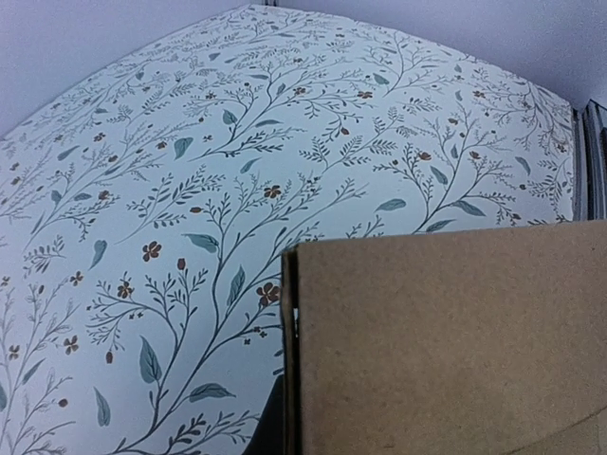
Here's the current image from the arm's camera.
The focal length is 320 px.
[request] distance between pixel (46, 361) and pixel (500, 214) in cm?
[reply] About 36.9 centimetres.
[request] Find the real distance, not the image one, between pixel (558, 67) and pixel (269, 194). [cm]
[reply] About 54.5 centimetres.
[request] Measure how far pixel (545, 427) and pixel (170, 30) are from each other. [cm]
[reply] About 72.0 centimetres.
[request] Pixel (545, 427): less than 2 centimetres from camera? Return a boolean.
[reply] False
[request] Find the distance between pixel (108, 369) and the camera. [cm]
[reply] About 16.7 centimetres.
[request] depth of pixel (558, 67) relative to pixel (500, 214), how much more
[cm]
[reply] About 15.5 centimetres.
